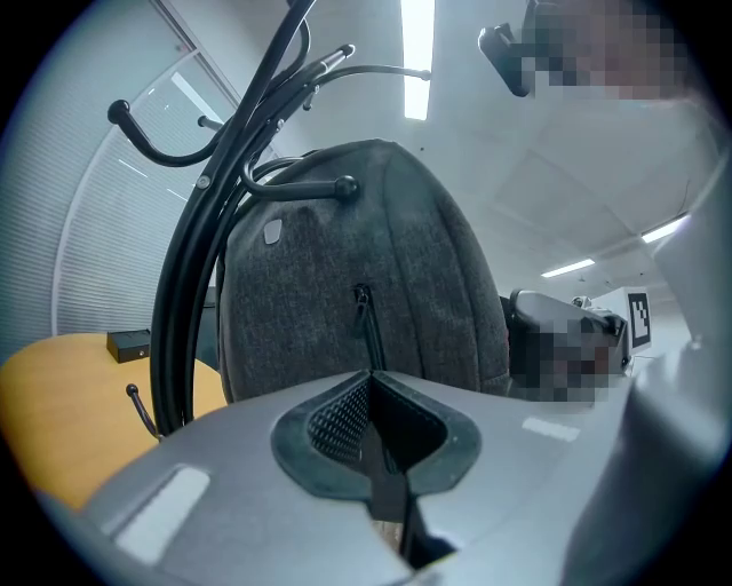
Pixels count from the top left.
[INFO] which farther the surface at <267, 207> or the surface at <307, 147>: The surface at <307, 147>.
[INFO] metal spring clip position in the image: No metal spring clip visible.
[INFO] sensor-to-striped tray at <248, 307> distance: Striped tray not found.
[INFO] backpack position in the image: <366, 253>
